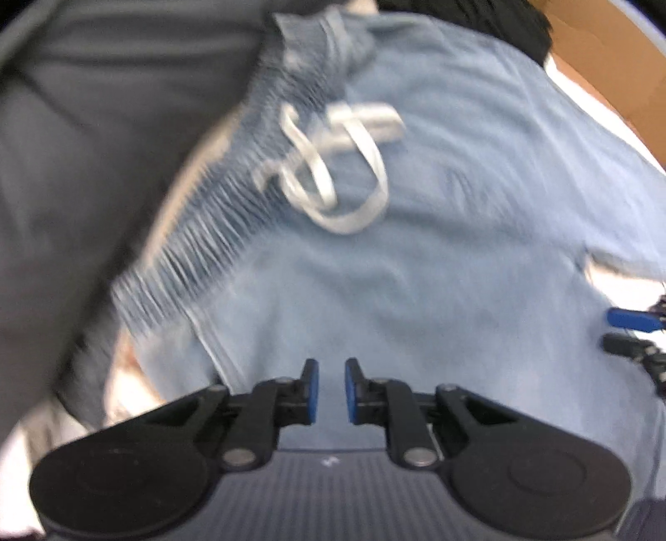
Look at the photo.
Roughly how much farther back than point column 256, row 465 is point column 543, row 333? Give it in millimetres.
around 151 millimeters
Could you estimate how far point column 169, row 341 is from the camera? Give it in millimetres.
around 194 millimeters
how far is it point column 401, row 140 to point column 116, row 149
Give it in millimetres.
around 224 millimeters
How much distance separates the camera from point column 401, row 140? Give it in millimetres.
around 227 millimeters
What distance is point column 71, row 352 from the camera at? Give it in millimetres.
around 188 millimeters
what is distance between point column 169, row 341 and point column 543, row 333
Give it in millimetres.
around 291 millimeters
